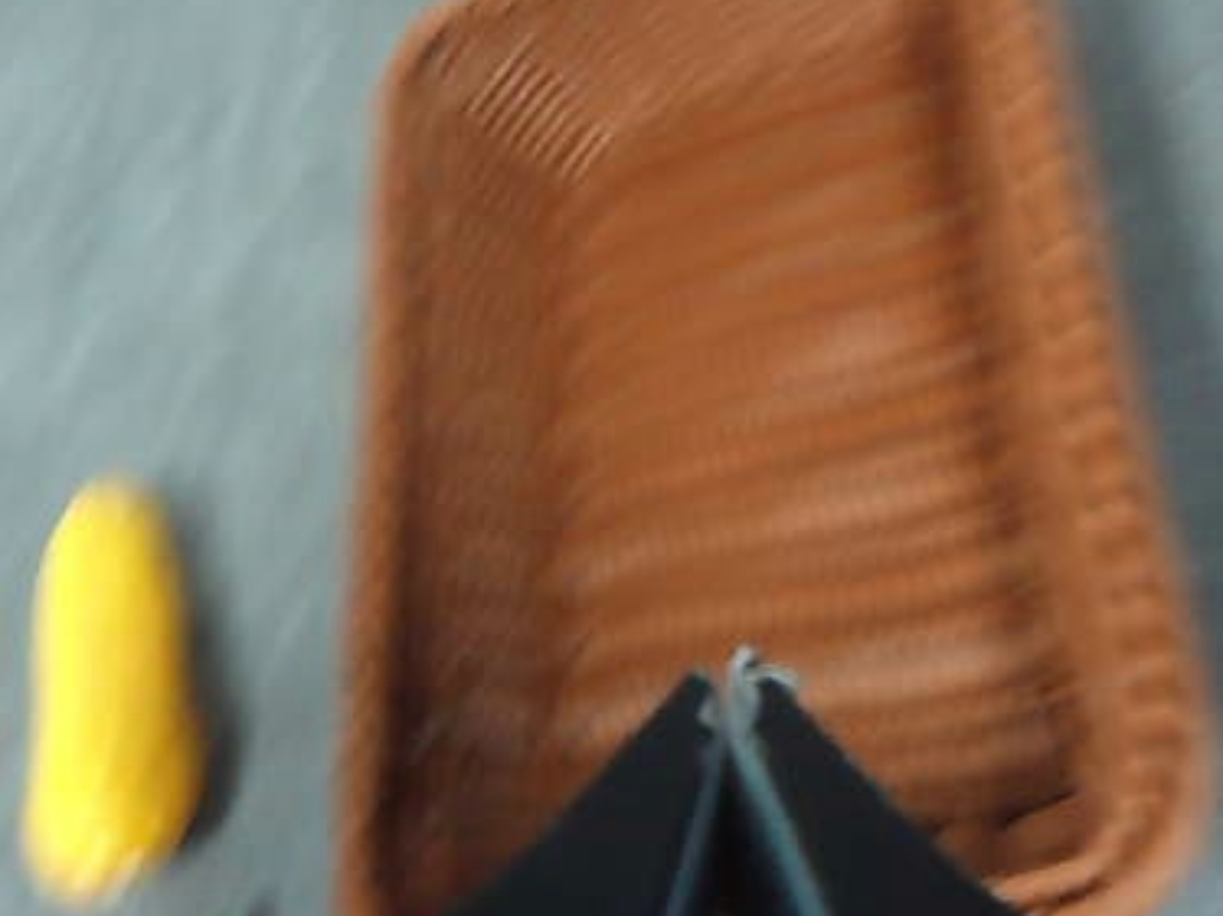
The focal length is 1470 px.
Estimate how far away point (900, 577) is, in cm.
35.7
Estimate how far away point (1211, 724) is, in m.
0.33
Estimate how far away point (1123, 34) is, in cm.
41.0
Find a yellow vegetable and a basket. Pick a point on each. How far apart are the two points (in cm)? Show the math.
Yellow vegetable: at (116, 682), depth: about 43.4 cm
Basket: at (770, 364), depth: about 39.6 cm
Gap in the image plane: about 21.2 cm
Depth gap = 43.4 - 39.6 = 3.8 cm
Distance = sqrt(gap in the image plane^2 + depth gap^2) = sqrt(21.2^2 + 3.8^2) = 21.5 cm
